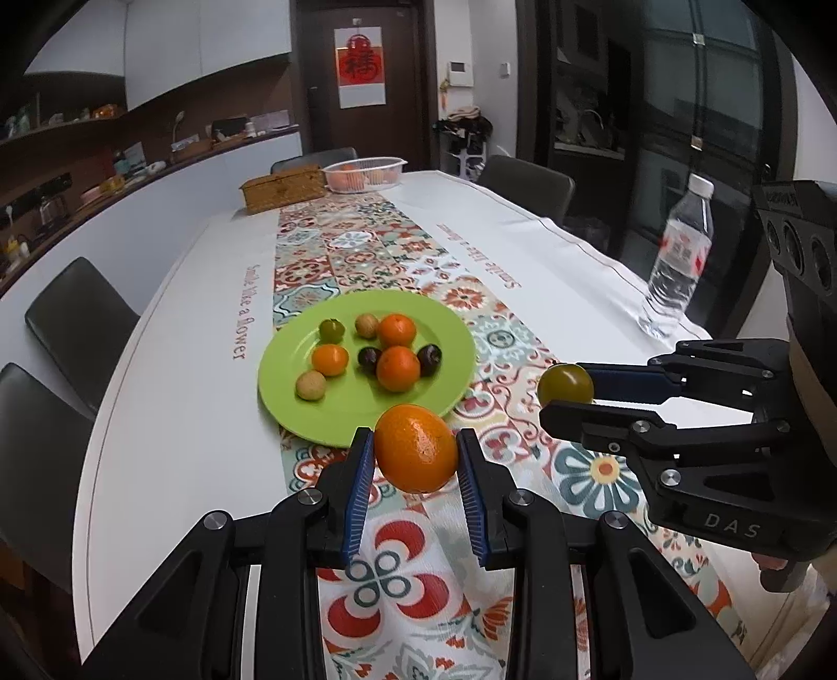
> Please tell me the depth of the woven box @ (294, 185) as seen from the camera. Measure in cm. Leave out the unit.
82.1
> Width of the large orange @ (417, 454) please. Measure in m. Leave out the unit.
0.029
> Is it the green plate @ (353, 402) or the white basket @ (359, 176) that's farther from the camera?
white basket
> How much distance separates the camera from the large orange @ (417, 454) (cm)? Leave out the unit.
10.6
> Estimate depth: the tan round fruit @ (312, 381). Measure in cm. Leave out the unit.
27.9
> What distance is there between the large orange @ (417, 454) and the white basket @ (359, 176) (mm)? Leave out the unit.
953
